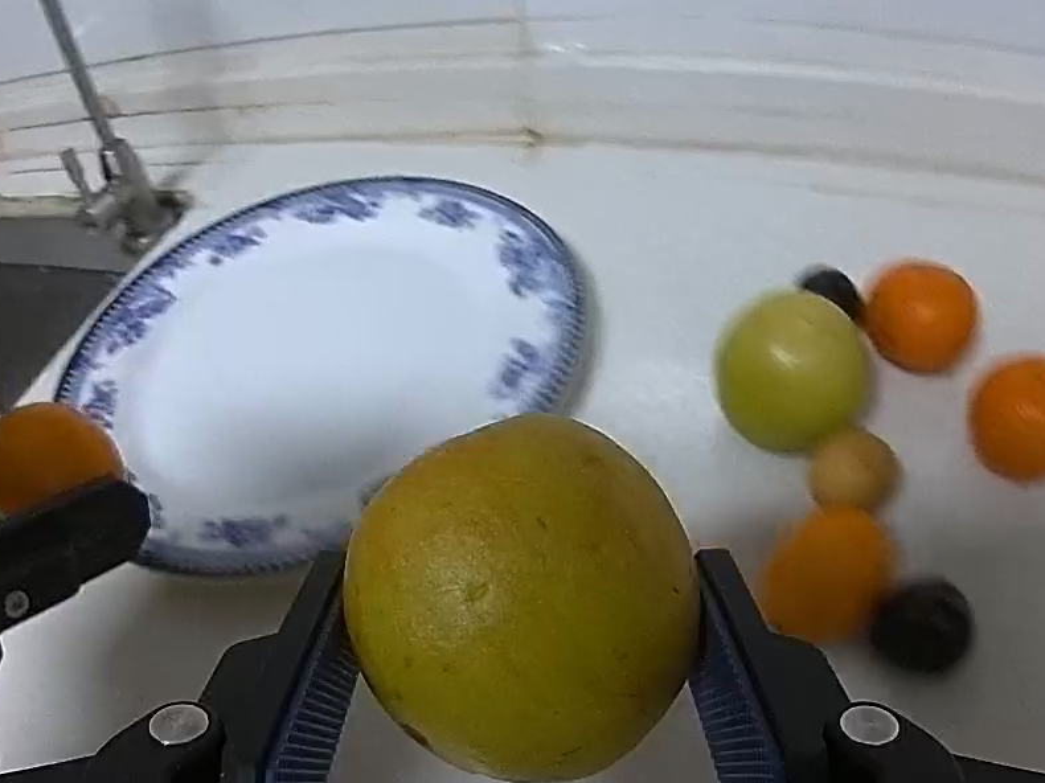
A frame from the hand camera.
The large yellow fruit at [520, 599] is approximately 4 centimetres in width.
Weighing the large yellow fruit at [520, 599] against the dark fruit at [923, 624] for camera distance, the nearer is the large yellow fruit.
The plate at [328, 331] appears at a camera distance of 32 centimetres.
